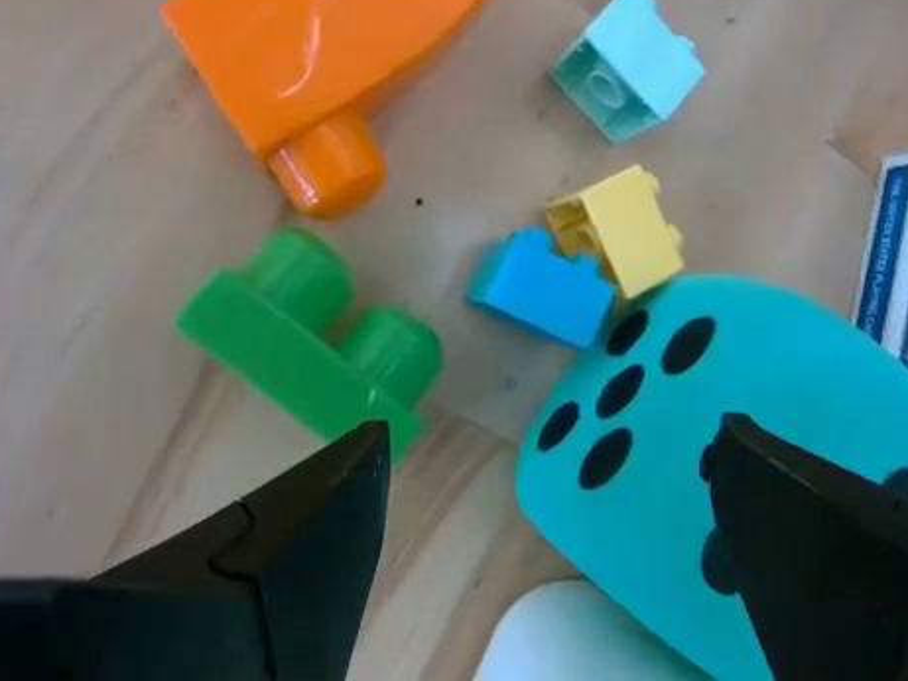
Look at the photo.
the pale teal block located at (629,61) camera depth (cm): 17
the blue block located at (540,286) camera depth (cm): 17
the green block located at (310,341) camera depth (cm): 15
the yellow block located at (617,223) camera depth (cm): 17
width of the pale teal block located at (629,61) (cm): 3
